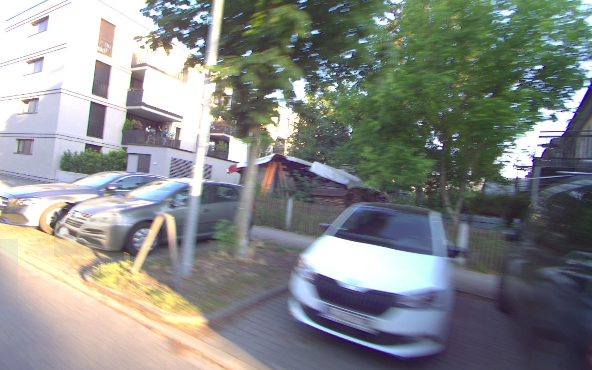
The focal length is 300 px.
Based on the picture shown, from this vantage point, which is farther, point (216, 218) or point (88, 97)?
point (88, 97)

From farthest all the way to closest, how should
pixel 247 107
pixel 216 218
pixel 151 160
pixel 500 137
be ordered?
pixel 151 160, pixel 500 137, pixel 216 218, pixel 247 107

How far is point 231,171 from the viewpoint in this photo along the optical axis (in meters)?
15.1

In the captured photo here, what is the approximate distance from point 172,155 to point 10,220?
8.94 m

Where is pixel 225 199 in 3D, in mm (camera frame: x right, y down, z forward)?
(-1859, 144, 7849)

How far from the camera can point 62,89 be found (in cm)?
1996

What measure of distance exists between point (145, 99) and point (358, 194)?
59.4ft

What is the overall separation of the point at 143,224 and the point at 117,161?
521 inches

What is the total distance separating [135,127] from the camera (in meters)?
22.8

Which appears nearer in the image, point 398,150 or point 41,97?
point 398,150

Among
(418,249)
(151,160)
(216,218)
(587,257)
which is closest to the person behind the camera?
(587,257)

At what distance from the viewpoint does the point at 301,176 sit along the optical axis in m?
16.3

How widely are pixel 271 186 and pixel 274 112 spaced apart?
29.1 feet

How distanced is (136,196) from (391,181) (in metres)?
7.76

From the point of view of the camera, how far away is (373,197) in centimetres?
1560

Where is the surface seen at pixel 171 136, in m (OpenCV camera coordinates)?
(-11.35, -4.91, 27.49)

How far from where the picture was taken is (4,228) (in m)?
6.69

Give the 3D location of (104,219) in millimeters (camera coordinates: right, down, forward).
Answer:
(-3357, 435, 5297)

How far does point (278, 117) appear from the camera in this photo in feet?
19.1

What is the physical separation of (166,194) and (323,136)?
17.0 meters

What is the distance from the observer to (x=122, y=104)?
2348 cm

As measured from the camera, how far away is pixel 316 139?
72.6 ft
